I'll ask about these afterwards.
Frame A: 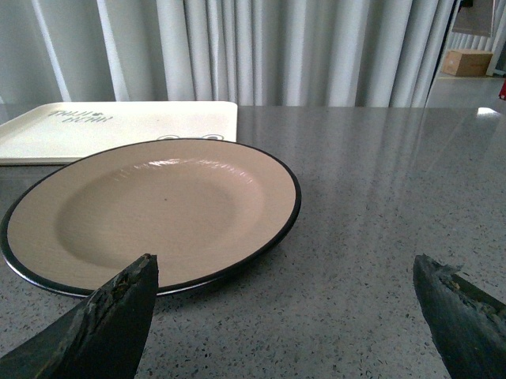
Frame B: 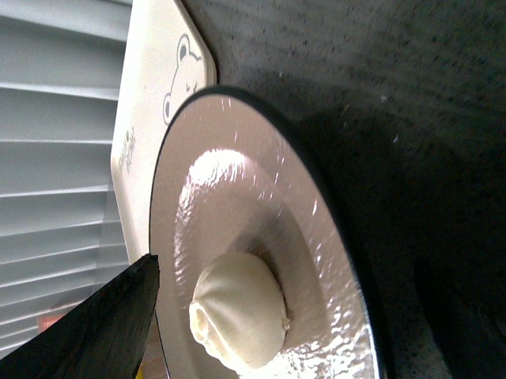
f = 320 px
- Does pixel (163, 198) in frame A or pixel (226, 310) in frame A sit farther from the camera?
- pixel (163, 198) in frame A
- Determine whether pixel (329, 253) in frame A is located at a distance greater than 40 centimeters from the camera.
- no
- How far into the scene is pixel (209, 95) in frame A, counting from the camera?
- 66.5 centimeters
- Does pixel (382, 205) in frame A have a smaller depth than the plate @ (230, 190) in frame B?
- no
